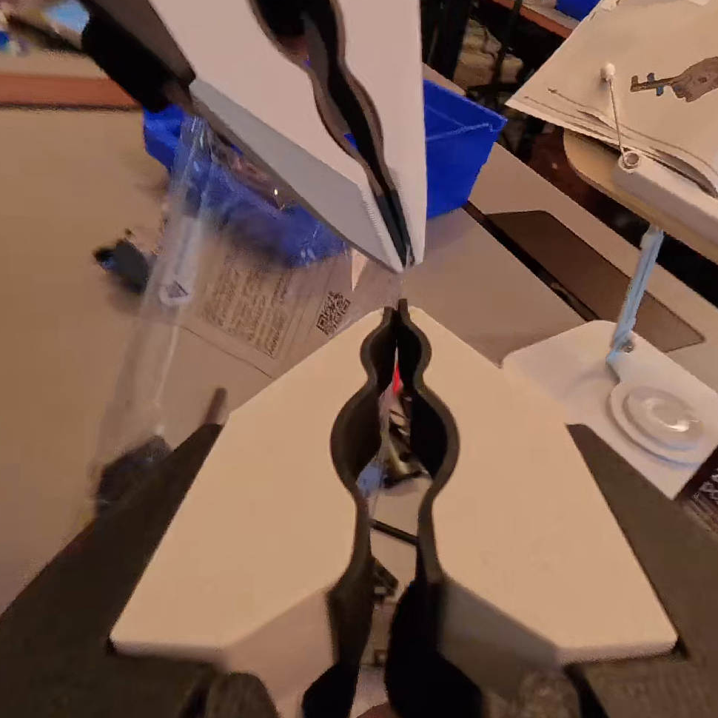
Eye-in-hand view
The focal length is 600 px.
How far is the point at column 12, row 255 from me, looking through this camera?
47.3 centimetres

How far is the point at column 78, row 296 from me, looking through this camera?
45.1 centimetres

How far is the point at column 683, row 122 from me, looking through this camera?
35.0 centimetres

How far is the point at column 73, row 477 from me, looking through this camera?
33.8 centimetres

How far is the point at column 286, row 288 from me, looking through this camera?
17.4 centimetres

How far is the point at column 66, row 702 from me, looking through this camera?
6.0 centimetres

